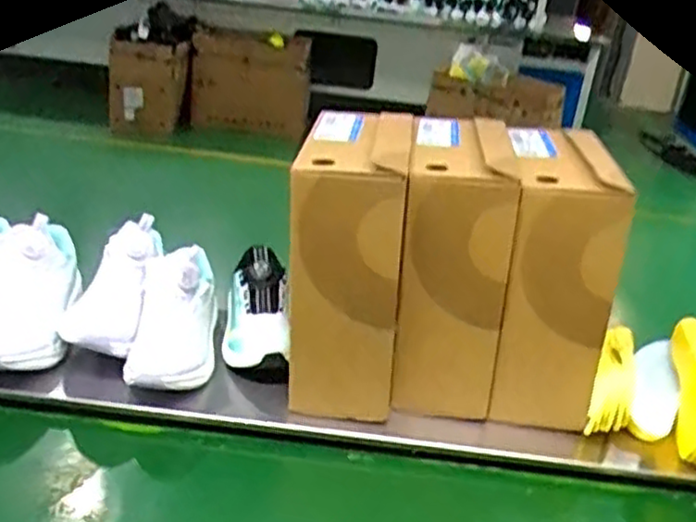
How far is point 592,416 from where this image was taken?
84.9 centimetres

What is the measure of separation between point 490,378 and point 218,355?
320mm

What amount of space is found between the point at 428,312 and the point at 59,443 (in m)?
0.417

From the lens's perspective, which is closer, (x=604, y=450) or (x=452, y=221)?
(x=452, y=221)

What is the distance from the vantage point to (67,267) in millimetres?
904

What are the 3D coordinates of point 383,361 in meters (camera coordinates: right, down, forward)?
(0.040, 0.114, 0.840)

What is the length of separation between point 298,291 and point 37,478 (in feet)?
1.063

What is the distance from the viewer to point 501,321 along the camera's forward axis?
83.2 cm

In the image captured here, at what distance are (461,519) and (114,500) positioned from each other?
35.6 centimetres

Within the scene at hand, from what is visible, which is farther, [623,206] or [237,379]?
[237,379]

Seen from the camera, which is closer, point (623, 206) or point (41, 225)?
point (623, 206)

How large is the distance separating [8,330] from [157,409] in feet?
0.637

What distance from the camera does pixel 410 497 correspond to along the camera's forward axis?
795mm

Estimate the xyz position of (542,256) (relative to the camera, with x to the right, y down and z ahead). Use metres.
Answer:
(0.209, -0.004, 0.794)

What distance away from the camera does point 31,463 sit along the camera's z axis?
75.8cm

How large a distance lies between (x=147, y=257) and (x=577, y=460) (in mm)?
568

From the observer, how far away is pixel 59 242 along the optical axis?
2.949 ft

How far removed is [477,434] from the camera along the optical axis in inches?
34.47

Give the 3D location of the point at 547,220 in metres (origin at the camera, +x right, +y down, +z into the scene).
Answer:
(0.209, -0.042, 0.775)

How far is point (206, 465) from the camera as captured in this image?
0.805 meters

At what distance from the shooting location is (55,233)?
2.964ft
